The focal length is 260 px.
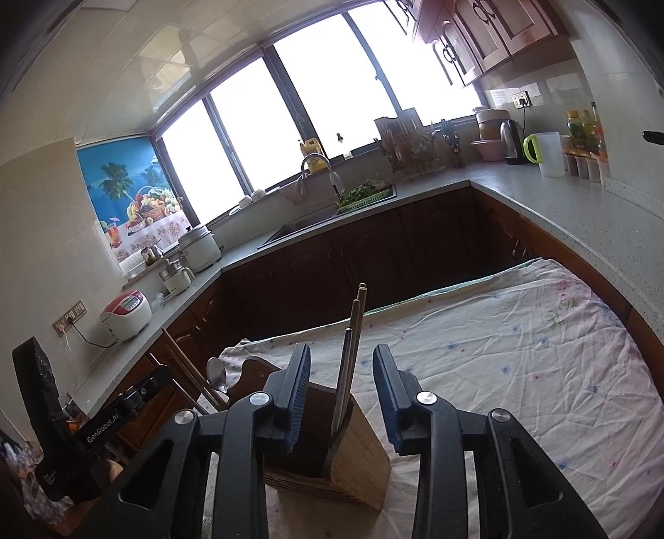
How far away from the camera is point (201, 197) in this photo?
2.022 meters

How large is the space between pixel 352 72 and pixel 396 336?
6.029 feet

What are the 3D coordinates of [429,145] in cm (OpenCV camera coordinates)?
(51.3, -77.2, 120.6)

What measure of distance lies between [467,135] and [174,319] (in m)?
1.885

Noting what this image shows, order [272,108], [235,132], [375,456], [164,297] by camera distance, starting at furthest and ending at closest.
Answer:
[235,132]
[272,108]
[164,297]
[375,456]

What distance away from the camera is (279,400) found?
0.255ft

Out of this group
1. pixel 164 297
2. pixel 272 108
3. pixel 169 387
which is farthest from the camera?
pixel 272 108

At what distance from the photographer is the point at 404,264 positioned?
1216 millimetres

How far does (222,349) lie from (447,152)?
5.523 feet

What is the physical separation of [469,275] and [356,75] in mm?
1535

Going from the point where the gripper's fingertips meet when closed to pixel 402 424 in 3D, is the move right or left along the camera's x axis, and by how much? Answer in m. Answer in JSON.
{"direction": "right", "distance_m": 0.019}

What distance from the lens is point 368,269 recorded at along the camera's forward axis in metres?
1.266

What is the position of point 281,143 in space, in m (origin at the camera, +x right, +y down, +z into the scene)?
(-0.426, -1.077, 1.704)

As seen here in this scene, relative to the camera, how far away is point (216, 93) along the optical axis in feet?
5.016

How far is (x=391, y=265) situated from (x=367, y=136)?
0.994m

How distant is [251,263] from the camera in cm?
135.9

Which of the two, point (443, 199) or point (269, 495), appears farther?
point (443, 199)

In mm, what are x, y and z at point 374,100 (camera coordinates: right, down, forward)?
(257, -1274, 1427)

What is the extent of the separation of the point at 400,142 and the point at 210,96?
1671mm

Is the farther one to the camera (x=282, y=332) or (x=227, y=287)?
(x=282, y=332)

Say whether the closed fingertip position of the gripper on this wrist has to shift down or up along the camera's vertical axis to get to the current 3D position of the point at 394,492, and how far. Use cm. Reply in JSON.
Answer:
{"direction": "down", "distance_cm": 18.2}

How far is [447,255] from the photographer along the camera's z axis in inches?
45.00

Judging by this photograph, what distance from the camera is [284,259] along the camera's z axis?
51.74 inches

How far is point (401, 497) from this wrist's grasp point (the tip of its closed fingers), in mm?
204

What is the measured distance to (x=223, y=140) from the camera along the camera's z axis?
5.656 ft

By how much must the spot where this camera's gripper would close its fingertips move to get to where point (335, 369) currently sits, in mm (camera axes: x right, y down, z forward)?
(-4, 104, 276)

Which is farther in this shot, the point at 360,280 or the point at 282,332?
the point at 282,332
